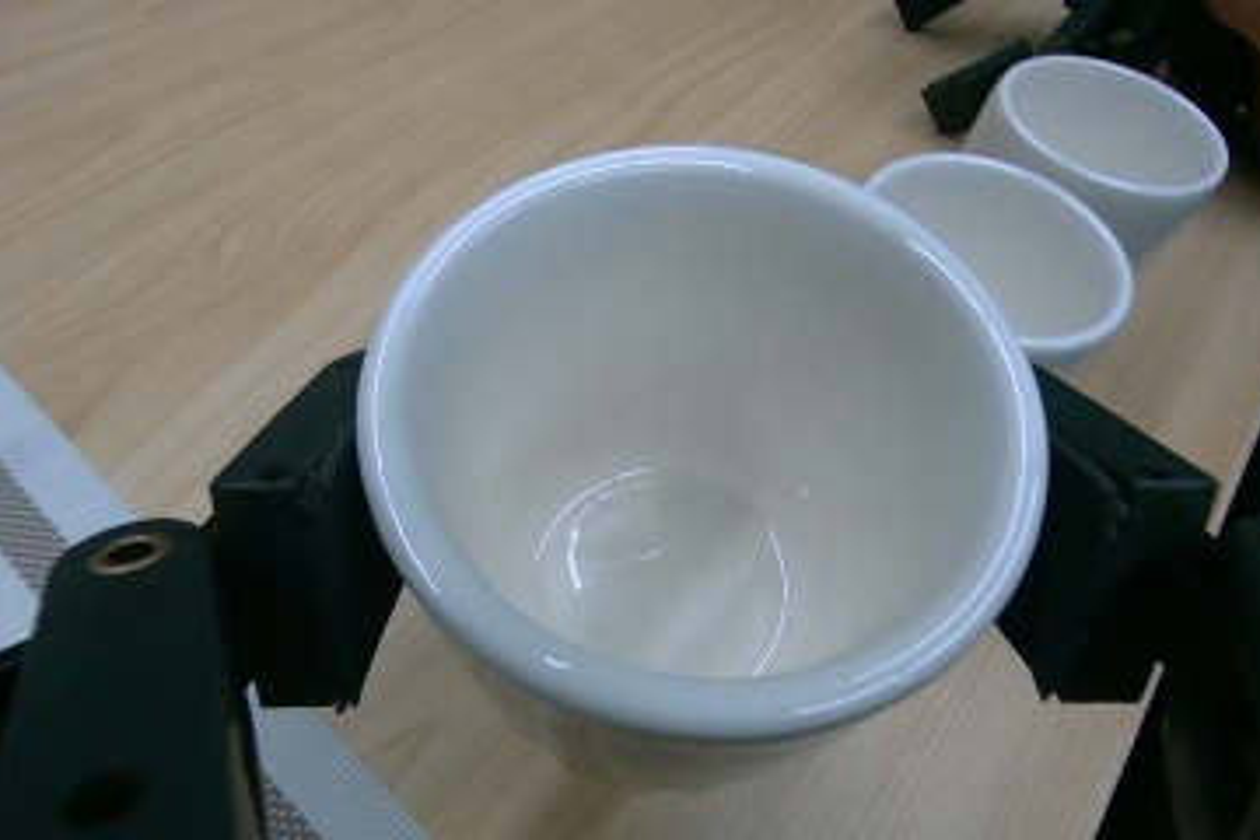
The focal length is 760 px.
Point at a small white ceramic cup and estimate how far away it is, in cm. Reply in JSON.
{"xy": [1083, 120], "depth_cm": 22.7}
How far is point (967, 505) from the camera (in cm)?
8.1
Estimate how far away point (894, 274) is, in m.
0.092
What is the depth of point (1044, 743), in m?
0.179
